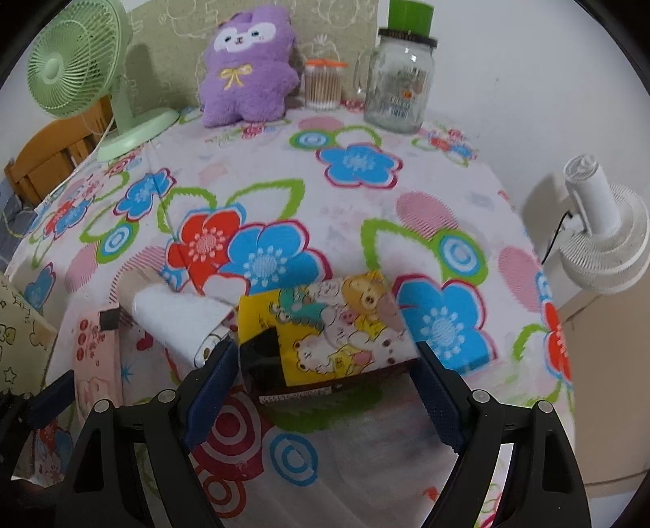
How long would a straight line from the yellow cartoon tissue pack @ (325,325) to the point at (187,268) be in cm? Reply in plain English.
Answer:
It's about 10.5 centimetres.
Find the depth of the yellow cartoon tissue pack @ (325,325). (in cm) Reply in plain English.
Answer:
Around 10.2 centimetres.
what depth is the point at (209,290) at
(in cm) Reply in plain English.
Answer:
I'd say 14.0 centimetres.
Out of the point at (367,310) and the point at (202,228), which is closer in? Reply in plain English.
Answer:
The point at (367,310) sits closer.
